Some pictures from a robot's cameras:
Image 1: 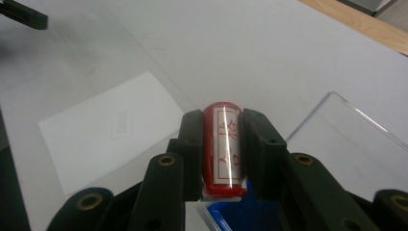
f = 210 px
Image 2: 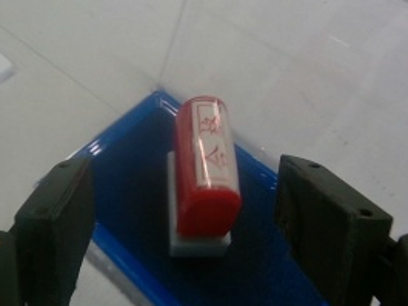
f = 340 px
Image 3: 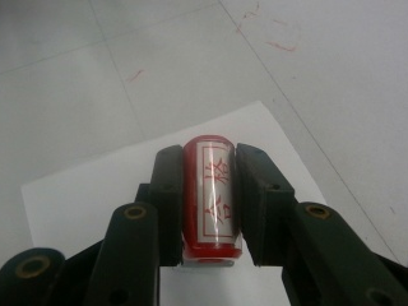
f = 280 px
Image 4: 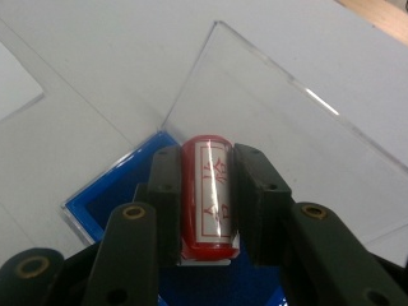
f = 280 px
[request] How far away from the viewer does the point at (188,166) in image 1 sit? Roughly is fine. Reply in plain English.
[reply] Along the camera's viewing axis, the point at (188,166) in image 1 is 3 in out.
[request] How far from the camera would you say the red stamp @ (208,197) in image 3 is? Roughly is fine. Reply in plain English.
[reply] Looking through the camera, the red stamp @ (208,197) in image 3 is about 3 in away.
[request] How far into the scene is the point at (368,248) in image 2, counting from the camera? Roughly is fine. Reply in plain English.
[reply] The point at (368,248) in image 2 lies at roughly 3 in from the camera.
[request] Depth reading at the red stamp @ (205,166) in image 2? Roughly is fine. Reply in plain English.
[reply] The depth of the red stamp @ (205,166) in image 2 is 5 in.
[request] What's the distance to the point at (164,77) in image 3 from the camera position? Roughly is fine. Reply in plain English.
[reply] Seen from the camera, the point at (164,77) in image 3 lies at a depth of 7 in.
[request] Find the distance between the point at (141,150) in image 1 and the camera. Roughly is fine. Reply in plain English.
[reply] The distance between the lens and the point at (141,150) in image 1 is 9 in.
